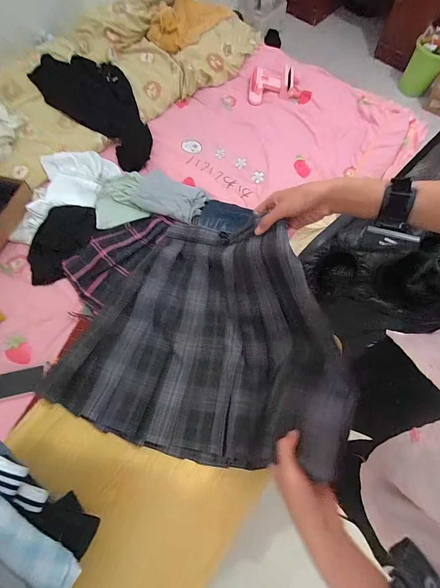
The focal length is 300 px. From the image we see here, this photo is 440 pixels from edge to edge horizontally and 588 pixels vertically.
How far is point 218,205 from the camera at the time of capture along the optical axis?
0.999 meters

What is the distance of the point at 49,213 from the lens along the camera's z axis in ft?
3.218

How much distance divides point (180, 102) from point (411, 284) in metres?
1.156

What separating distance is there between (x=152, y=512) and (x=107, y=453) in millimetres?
119

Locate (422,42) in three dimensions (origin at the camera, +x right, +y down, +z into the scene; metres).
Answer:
(1.182, -1.467, 1.725)

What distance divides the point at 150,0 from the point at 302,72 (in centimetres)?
70.4

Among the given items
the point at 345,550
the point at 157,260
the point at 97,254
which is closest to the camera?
the point at 345,550

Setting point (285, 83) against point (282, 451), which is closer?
point (282, 451)

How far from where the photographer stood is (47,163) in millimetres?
1031

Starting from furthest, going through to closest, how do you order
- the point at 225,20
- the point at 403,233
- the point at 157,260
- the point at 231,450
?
the point at 225,20 → the point at 157,260 → the point at 231,450 → the point at 403,233

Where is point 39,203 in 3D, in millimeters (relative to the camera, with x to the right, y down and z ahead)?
(-594, -298, 972)

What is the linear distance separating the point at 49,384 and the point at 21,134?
1.070 meters

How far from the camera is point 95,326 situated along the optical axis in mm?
555

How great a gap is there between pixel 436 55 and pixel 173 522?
2.648m

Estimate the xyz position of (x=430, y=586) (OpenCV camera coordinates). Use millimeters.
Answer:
(198, 275, 278)

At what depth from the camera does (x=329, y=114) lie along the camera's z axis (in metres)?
1.237

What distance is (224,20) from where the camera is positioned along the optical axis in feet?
4.278

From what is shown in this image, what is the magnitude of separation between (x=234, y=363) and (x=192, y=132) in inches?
40.66

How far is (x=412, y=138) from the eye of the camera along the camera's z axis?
116.4 cm

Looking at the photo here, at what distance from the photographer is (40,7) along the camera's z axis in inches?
47.83

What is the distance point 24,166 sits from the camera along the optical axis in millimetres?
1047

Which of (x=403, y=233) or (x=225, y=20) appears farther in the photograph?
(x=225, y=20)

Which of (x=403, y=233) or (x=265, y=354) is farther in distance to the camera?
(x=265, y=354)
